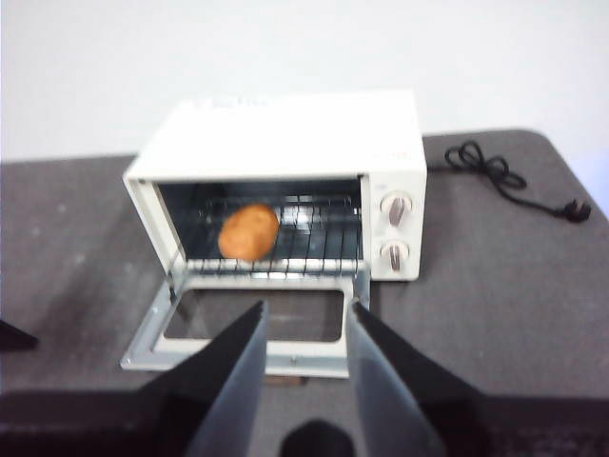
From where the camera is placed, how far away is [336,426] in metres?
0.091

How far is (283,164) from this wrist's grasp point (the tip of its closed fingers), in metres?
0.386

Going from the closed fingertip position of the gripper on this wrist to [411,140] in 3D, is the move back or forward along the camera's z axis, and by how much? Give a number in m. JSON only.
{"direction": "forward", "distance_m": 0.387}

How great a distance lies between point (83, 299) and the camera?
647 millimetres

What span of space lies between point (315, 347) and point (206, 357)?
0.038 m

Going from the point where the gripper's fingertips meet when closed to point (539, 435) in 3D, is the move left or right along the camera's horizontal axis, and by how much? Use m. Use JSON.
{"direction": "right", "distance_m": 0.028}

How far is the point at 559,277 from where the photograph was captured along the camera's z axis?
605mm

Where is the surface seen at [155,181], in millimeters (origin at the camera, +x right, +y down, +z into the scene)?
(-190, -56, 523)

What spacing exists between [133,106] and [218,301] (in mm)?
523

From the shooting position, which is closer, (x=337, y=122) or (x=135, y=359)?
(x=135, y=359)

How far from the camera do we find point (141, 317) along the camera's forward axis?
2.005 feet

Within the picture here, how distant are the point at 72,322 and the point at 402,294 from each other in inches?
18.53

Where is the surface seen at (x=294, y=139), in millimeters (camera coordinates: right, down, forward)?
(-23, -113, 552)

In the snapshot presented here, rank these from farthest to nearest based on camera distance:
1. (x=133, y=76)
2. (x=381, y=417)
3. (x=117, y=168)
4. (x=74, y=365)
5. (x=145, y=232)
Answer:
(x=117, y=168), (x=133, y=76), (x=145, y=232), (x=74, y=365), (x=381, y=417)

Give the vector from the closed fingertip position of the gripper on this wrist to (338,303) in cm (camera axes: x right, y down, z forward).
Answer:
(3.6, 8.0, 46.2)

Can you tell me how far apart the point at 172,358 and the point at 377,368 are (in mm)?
477

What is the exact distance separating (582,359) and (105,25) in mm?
938

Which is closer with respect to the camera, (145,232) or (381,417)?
(381,417)

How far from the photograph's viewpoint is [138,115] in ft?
3.039

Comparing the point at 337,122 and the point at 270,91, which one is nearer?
the point at 337,122

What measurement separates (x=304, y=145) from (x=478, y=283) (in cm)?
31.4

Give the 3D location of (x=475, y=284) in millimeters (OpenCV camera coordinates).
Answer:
(231, 81, 609)

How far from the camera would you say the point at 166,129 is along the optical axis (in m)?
0.607

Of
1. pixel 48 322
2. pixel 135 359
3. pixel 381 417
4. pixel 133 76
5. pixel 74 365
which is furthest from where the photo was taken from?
pixel 133 76

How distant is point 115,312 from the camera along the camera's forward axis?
0.623 m

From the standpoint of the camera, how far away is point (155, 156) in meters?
0.547

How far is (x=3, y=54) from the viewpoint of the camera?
84.5cm
